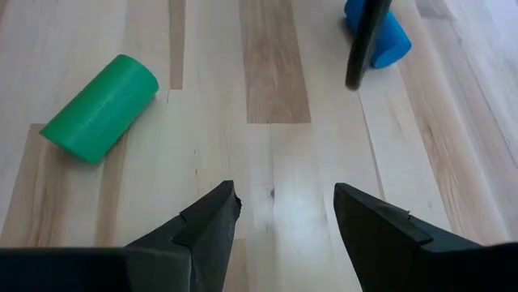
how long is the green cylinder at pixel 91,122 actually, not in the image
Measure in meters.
0.061
